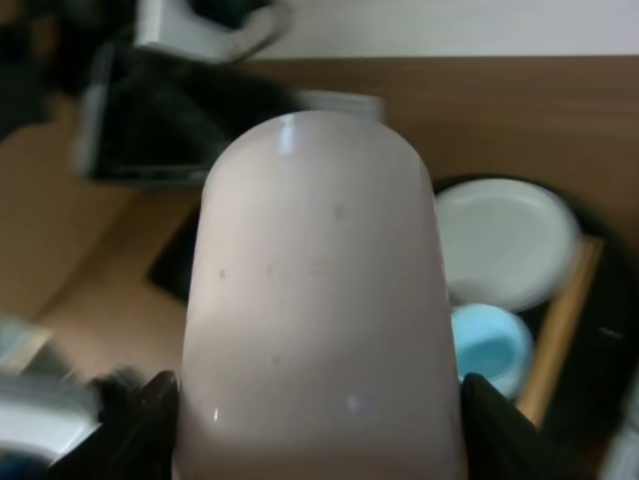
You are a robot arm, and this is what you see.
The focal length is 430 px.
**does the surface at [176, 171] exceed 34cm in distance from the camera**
No

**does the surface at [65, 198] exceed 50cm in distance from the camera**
Yes

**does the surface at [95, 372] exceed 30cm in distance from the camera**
Yes

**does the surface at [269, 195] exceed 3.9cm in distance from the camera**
Yes

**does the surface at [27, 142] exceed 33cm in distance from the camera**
Yes

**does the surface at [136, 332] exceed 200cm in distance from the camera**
No

